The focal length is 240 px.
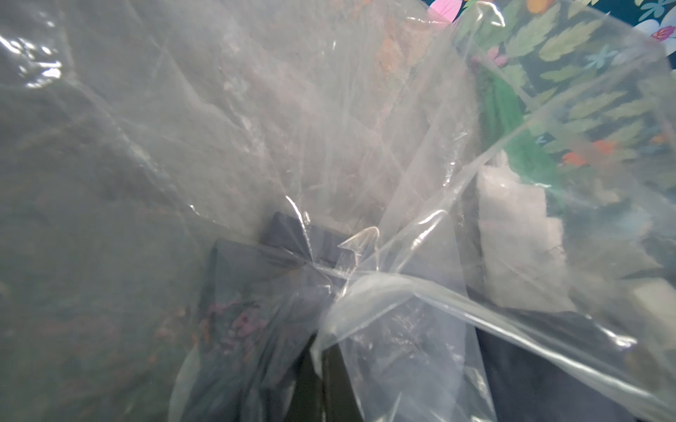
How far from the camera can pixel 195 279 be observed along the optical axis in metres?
0.097

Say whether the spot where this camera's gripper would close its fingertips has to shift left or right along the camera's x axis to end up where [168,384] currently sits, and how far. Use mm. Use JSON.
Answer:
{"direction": "left", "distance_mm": 59}

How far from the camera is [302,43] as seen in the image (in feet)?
0.512

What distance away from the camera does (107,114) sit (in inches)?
3.50

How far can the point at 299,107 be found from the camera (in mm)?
143

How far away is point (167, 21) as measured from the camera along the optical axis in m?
0.108

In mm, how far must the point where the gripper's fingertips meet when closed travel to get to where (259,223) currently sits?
60

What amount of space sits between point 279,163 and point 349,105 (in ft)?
0.250

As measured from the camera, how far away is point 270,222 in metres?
0.120

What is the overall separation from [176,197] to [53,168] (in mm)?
36

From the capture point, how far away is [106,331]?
7.9 cm

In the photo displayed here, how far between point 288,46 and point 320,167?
0.075 meters

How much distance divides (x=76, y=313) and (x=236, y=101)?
0.101 m

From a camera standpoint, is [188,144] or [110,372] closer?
[110,372]

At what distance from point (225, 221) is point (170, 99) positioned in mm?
55

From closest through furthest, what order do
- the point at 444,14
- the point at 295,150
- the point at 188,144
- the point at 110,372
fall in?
the point at 110,372 < the point at 188,144 < the point at 295,150 < the point at 444,14

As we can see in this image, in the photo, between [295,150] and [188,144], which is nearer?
[188,144]

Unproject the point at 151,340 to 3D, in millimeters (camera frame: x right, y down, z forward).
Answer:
(-64, 44, 85)

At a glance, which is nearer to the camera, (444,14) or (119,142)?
(119,142)

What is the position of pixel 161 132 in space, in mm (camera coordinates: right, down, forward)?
(-70, -31, 98)

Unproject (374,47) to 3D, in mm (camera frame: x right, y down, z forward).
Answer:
(40, -137, 209)

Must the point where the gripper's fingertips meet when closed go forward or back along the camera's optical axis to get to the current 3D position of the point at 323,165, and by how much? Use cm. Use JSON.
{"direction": "forward", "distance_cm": 4.9}

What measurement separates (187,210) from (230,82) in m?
0.066

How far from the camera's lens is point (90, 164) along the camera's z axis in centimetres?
8.3

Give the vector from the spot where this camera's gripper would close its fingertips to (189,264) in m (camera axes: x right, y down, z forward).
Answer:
(-0.057, -0.030, 0.001)

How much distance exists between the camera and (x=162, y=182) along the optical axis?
95mm

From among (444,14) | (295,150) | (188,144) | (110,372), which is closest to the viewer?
(110,372)
